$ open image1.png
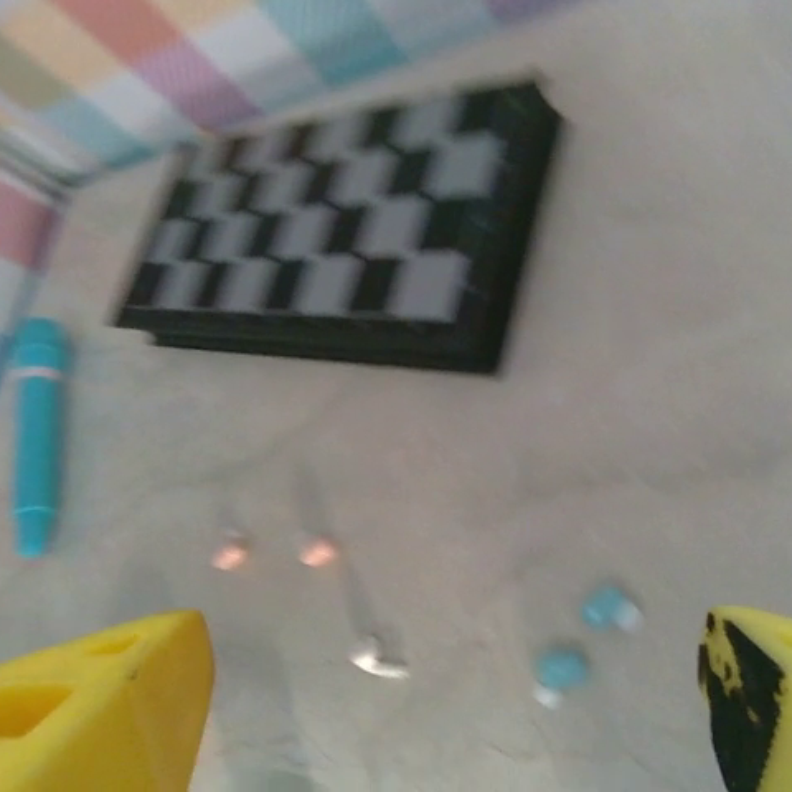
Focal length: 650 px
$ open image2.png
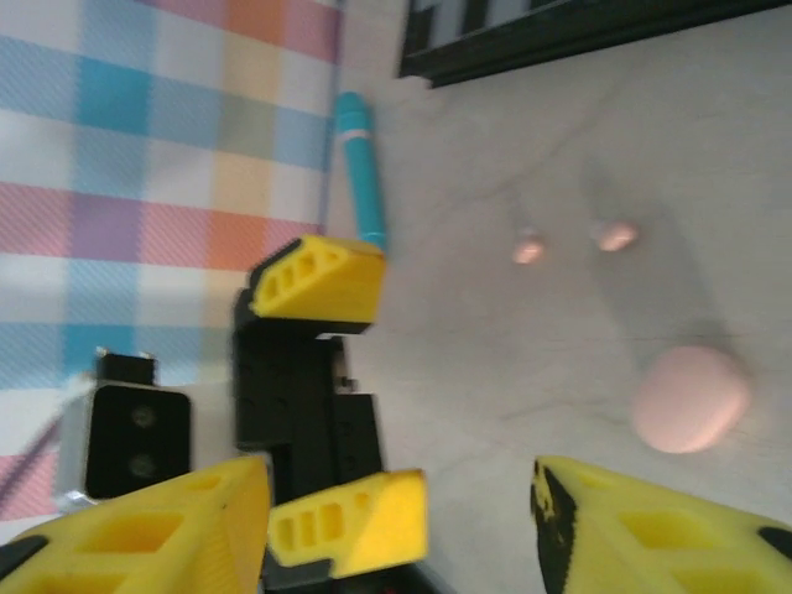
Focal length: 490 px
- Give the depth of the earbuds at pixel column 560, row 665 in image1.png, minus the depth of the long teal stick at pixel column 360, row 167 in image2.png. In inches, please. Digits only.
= -11.6
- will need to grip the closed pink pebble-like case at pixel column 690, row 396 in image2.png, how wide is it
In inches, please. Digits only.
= 2.5
